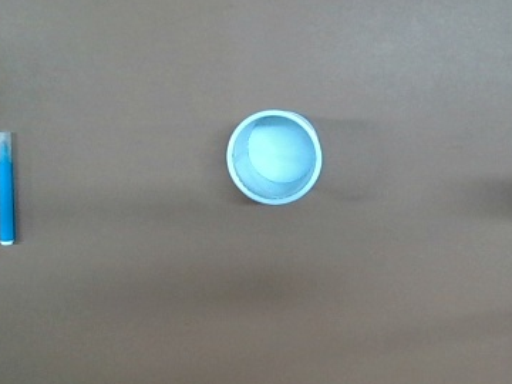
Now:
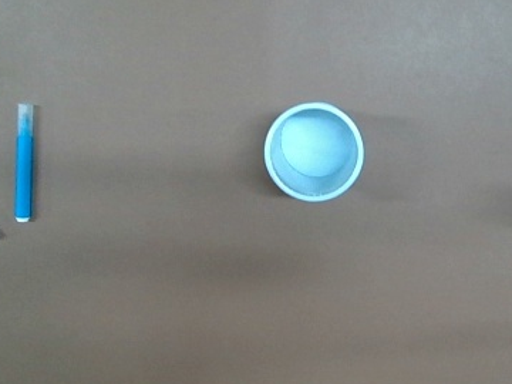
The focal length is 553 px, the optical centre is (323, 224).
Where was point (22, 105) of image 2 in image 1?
[0, 134]
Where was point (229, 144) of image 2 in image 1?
[199, 157]
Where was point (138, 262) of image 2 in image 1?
[120, 277]
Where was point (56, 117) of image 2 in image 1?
[33, 142]
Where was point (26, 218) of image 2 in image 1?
[10, 241]
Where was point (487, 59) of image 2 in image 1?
[439, 57]
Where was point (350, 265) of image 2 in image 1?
[324, 266]
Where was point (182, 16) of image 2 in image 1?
[146, 38]
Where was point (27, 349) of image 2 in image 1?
[19, 369]
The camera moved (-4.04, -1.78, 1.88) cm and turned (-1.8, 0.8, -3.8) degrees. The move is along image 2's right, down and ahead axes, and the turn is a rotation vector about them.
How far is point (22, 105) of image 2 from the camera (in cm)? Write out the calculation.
In image 1: (0, 134)
Lens distortion: small
Corrected for the turn = (0, 134) rotated by (1.8, -0.8, 3.8) degrees = (-5, 93)
Parallax in x = -5 - 22 = -27 px
Pixels from centre = -5 - 323 = -328 px
Depth = (focal length * move right - pixels from centre * move ahead) / parallax = (553 * (-4.04) - (-328) * 1.88) / (-27) = (-2234.12 - (-616.64)) / (-27) = -1617.48 / (-27) = 59.9 cm
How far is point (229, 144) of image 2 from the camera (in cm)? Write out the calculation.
In image 1: (199, 157)
Lens distortion: small
Corrected for the turn = (199, 157) rotated by (1.8, -0.8, 3.8) degrees = (196, 131)
Parallax in x = 196 - 229 = -33 px
Pixels from centre = 196 - 323 = -127 px
Depth = (focal length * move right - pixels from centre * move ahead) / parallax = (553 * (-4.04) - (-127) * 1.88) / (-33) = (-2234.12 - (-238.76)) / (-33) = -1995.36 / (-33) = 60.5 cm
